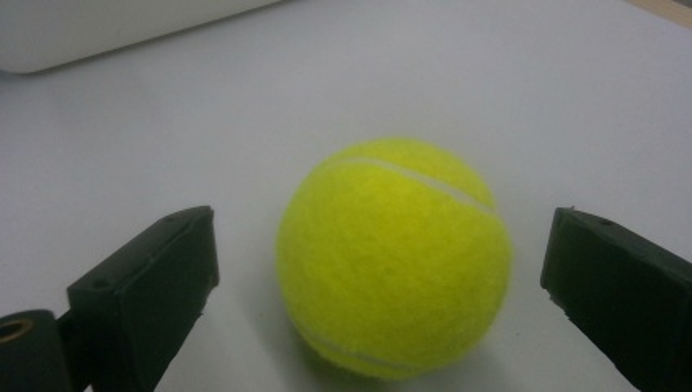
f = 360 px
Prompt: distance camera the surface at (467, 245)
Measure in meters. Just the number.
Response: 0.080

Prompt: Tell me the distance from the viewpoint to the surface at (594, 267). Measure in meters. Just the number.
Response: 0.075

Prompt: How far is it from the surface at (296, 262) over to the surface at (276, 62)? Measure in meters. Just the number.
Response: 0.159

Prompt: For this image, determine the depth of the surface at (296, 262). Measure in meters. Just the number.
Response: 0.088

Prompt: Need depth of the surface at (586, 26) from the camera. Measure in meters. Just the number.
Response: 0.244

